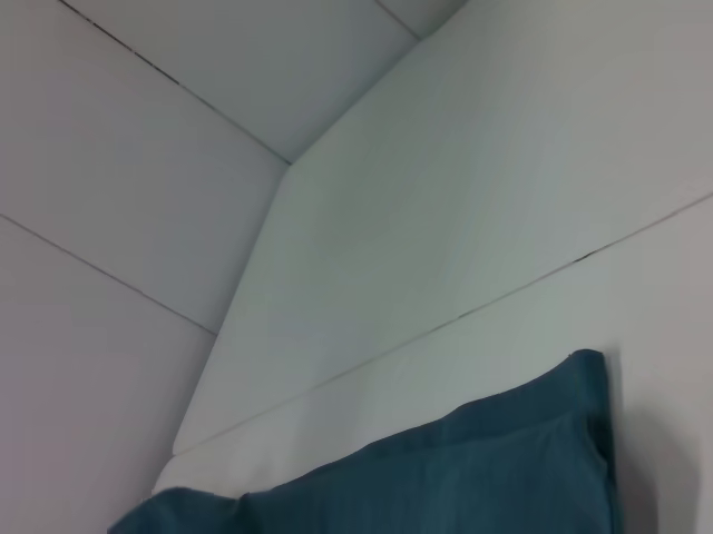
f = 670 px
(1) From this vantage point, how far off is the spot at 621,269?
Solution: 41.2 centimetres
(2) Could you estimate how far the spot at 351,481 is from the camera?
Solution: 52.5 centimetres
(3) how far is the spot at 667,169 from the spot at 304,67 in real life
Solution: 79.0 centimetres
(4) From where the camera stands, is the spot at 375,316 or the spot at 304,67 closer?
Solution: the spot at 375,316
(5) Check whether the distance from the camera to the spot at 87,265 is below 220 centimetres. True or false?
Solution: true
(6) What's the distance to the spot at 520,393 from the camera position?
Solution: 42.1 centimetres
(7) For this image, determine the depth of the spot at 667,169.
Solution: 42.9 centimetres
